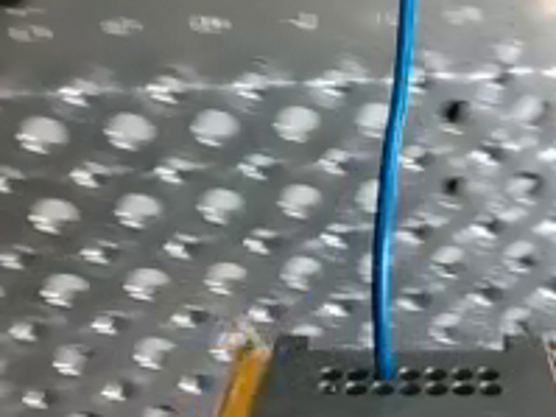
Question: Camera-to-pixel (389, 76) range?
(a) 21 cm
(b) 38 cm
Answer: a

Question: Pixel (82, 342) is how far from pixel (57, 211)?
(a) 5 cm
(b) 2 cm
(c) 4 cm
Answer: c

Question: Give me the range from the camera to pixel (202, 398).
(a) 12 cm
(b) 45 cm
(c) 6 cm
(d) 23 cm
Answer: d

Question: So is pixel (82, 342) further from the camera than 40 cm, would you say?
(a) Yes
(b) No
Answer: b

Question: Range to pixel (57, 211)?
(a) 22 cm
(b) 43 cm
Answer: a

